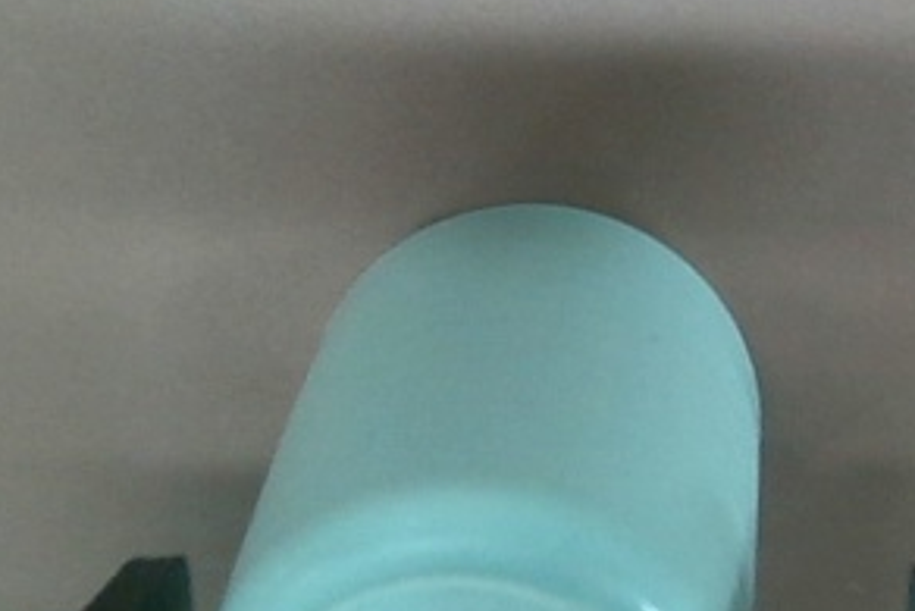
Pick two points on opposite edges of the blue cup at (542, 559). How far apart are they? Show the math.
Physical size ≈ 5.5 cm
Endpoints: (244, 545), (751, 570)
Size in the image = sqrt((751 - 244)^2 + (570 - 545)^2) = 508 px
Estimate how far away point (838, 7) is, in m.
0.19
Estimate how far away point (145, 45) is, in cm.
18.7
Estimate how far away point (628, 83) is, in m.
0.19
